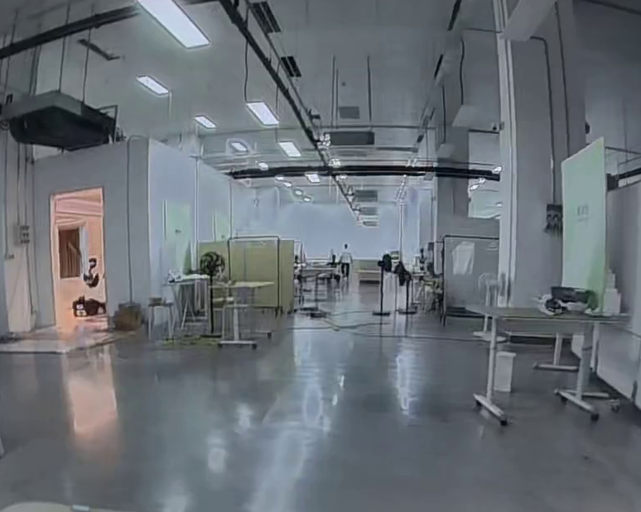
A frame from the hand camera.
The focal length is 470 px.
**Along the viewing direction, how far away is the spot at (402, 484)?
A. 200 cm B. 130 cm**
A.

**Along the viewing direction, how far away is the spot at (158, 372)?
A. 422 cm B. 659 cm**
A.

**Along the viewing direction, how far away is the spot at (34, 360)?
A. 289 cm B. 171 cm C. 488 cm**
C.

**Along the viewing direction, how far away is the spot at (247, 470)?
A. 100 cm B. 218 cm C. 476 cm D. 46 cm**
B.

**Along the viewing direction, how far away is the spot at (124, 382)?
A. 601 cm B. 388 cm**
B.

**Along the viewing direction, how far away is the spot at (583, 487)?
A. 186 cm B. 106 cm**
A.

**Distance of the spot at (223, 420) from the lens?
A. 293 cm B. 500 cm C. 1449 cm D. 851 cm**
A.

